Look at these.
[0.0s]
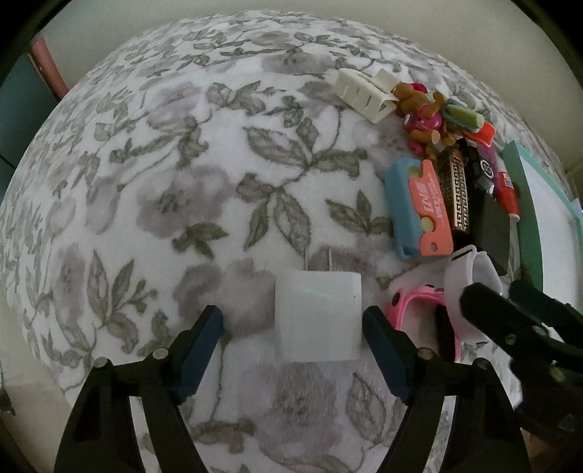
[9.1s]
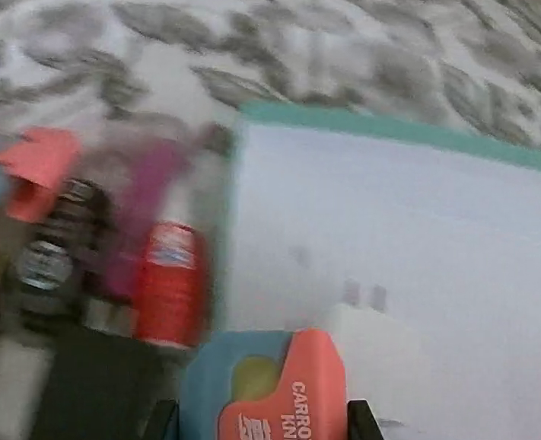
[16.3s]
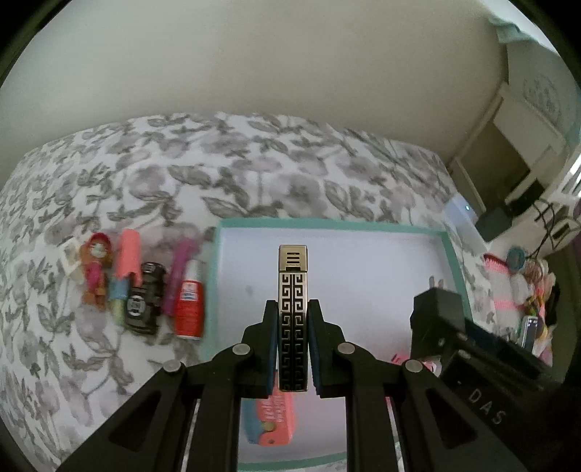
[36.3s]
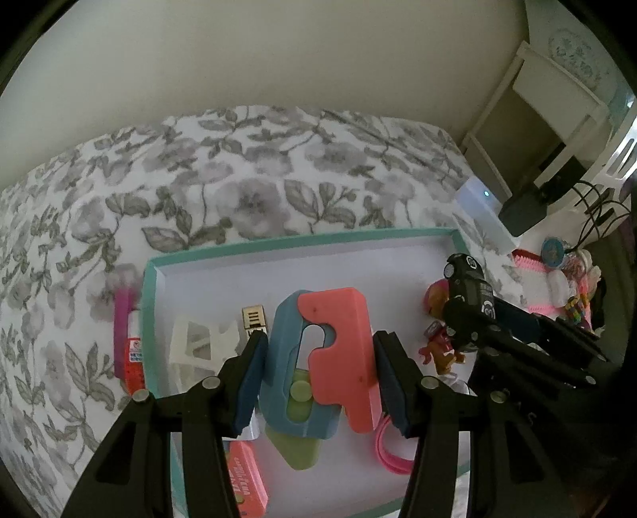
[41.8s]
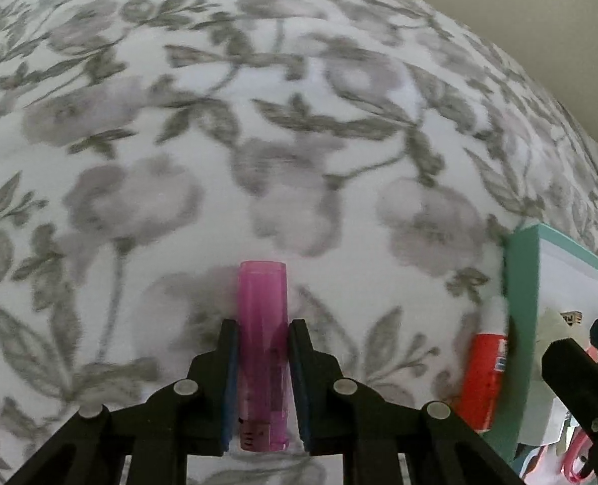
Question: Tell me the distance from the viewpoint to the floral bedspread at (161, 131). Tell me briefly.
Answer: Maybe 13.9 cm.

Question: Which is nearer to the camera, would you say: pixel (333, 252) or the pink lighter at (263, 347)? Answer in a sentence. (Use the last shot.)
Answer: The closer one is the pink lighter at (263, 347).

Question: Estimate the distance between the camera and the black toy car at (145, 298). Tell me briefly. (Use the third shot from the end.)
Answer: About 17.0 cm from the camera.

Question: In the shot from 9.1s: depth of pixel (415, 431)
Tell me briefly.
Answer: 18.2 cm, roughly.

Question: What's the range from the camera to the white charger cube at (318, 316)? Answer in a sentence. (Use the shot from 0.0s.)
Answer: The camera is 9.7 cm from the white charger cube at (318, 316).

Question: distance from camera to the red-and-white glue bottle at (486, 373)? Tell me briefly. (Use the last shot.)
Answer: About 12.9 cm.

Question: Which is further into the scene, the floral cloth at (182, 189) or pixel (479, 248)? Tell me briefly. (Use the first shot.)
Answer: Farther: the floral cloth at (182, 189)

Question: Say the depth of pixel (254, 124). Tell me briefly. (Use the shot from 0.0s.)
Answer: 15.5 cm.

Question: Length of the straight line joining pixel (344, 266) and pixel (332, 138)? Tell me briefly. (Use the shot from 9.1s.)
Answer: Close to 6.5 cm.

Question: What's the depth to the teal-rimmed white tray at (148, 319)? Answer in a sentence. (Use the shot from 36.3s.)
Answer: It's roughly 15.0 cm from the lens.

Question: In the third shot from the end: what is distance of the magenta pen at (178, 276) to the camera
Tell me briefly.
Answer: 19.6 cm, roughly.

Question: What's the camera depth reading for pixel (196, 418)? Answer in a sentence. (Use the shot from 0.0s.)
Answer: I'd estimate 10.1 cm.

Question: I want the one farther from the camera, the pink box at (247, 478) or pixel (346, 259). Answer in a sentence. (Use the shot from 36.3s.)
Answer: My answer is pixel (346, 259).

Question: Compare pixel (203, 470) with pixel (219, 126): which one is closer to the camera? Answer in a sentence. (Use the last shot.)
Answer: It's pixel (203, 470).

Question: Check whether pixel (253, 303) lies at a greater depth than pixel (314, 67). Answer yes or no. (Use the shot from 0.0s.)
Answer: no

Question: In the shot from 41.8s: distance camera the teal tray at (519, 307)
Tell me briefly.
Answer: Somewhere near 14.8 cm.

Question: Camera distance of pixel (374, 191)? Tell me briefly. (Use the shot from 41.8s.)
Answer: Maybe 15.8 cm.

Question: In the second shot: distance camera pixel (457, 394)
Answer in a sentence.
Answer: It's roughly 19.2 cm from the lens.

